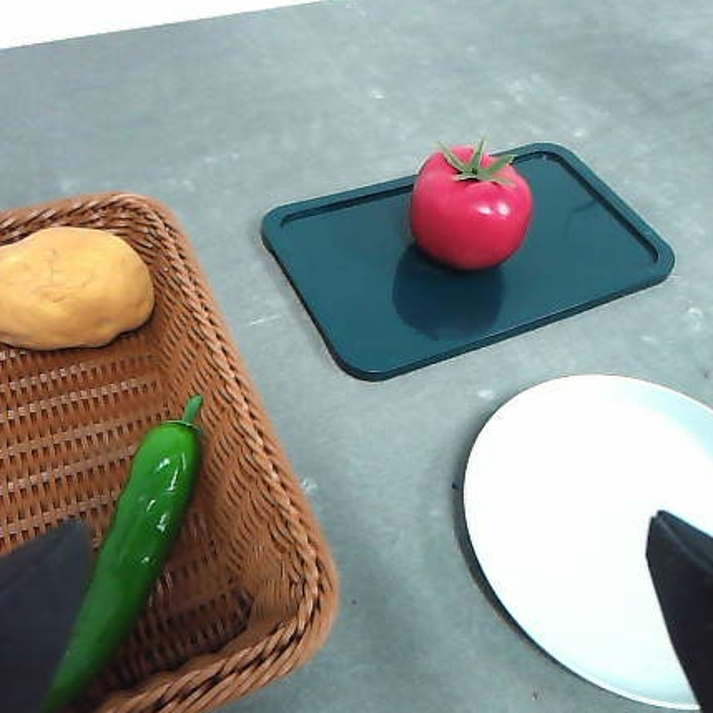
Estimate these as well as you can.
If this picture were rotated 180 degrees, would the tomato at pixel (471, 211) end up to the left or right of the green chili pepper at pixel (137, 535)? left
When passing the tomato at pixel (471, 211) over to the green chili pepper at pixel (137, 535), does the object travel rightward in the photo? no
